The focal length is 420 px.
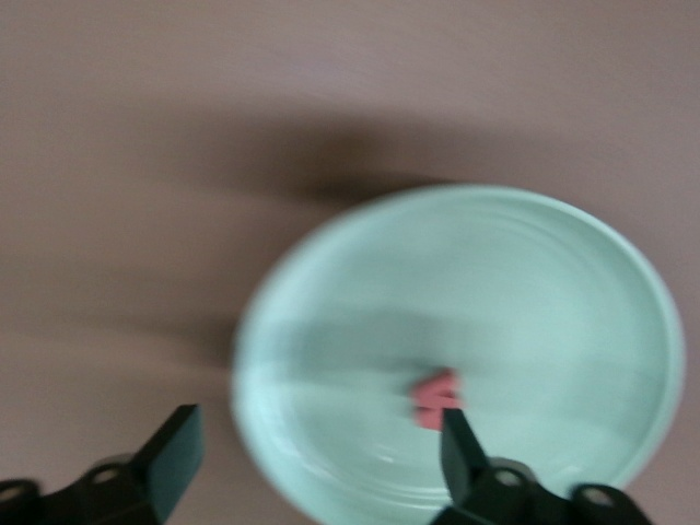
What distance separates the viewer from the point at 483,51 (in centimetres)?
16.7

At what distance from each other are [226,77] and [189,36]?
0.020m

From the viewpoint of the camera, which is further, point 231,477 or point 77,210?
point 231,477

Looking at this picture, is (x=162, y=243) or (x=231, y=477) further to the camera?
(x=231, y=477)

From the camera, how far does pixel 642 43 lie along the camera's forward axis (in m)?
0.164

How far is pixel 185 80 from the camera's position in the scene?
0.173 meters

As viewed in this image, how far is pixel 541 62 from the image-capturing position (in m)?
0.168

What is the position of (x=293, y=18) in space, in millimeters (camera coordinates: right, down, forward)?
(-23, -96, 164)

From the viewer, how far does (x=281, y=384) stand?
20.7cm

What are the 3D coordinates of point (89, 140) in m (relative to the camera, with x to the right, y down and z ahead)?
(-0.114, -0.054, 0.181)

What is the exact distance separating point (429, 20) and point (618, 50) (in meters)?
0.076

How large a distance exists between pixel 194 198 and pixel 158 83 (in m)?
0.049

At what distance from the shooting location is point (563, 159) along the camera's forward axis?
0.180 m

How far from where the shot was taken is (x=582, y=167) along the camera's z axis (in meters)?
0.181

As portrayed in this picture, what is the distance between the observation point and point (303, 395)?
0.701 ft

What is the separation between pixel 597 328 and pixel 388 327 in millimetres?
98

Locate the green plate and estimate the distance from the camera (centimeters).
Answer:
(525,273), 19.2 centimeters

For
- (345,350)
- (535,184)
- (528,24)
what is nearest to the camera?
(528,24)
